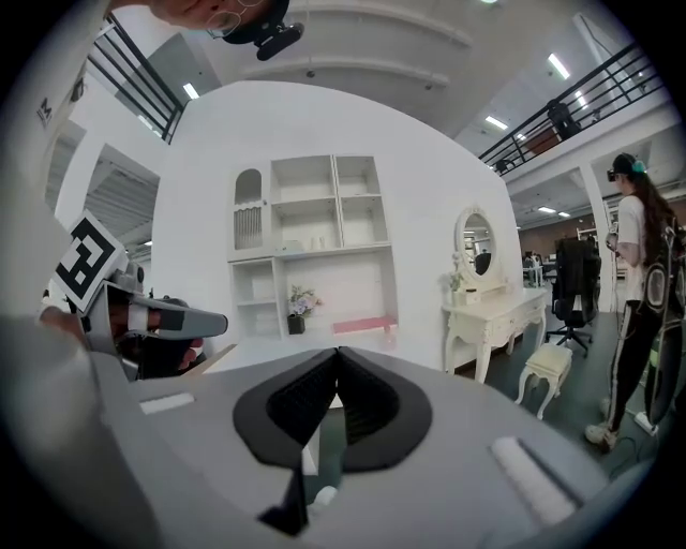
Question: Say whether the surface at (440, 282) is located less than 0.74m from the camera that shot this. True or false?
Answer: false

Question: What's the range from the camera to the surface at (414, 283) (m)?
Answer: 1.182m

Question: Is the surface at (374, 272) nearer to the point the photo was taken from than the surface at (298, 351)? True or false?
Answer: false

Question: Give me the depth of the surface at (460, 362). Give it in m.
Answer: 1.236m

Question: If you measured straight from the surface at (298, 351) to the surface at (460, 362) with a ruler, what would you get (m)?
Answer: 1.523m

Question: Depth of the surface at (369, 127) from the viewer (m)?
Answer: 1.165m

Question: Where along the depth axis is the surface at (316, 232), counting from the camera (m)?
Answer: 1.128m

